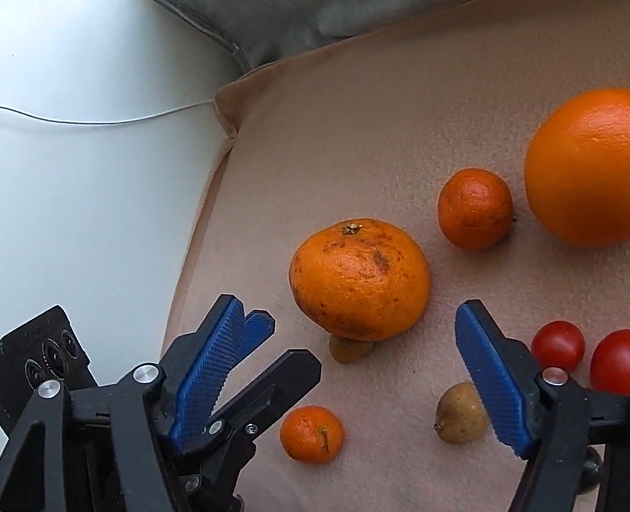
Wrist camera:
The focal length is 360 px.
How far does the point at (396, 385) lie from the point of view of this shot, in centimetres? No need to be exact. Leave out the unit. -> 19
Depth reading at the yellowish fruit at pixel (461, 420), in centimetres? No need to be exact. Leave out the unit. -> 14
Between the small tangerine at pixel (312, 434) and the big speckled orange at pixel (360, 288), which is nearer the lens? -> big speckled orange
i need the depth for the mandarin at pixel (474, 207)
Measure in centimetres. No need to be exact. Leave out the unit. -> 16
What distance separates the point at (400, 202) from the camera, in centimetres? No need to be exact. Leave out the unit. -> 22
i need the depth for the point at (431, 500)
Measure in centimetres. No need to be exact. Leave out the unit. -> 15
